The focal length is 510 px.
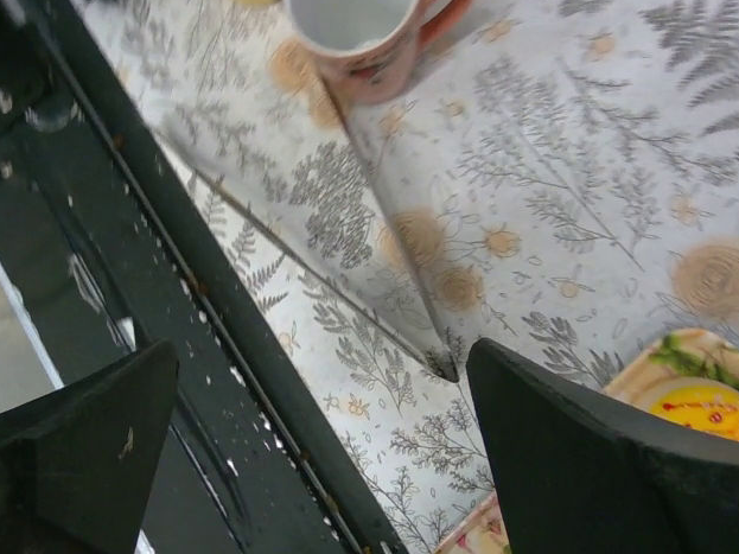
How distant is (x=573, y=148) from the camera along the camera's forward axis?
0.319 metres

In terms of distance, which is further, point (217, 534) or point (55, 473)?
point (217, 534)

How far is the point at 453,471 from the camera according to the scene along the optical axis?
313mm

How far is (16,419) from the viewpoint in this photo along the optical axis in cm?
8.1

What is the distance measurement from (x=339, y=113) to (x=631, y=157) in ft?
0.591

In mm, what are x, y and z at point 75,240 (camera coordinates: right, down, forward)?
(-219, -27, 364)

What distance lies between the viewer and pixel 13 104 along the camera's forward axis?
37.8cm

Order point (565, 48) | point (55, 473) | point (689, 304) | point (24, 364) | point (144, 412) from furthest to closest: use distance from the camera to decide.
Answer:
point (24, 364)
point (565, 48)
point (689, 304)
point (144, 412)
point (55, 473)

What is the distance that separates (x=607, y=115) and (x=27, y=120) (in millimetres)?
413

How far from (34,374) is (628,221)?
41.5 centimetres

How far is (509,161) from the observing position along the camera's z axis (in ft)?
1.065

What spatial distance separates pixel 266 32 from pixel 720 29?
27.9 centimetres

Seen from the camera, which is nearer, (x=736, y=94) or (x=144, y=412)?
(x=144, y=412)

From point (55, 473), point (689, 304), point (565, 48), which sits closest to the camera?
point (55, 473)

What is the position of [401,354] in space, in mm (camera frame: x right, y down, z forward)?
(19, 48, 324)

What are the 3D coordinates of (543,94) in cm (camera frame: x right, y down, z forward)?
(10.6, -11.2, 32.5)

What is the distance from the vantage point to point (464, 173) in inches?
12.90

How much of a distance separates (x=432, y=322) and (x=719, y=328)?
0.514 ft

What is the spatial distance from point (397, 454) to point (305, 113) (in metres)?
0.232

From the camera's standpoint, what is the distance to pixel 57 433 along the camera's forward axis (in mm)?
79

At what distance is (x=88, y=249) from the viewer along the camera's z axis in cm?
36.2

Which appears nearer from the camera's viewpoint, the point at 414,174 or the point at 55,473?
the point at 55,473

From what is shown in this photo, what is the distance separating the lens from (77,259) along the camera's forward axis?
1.184 feet
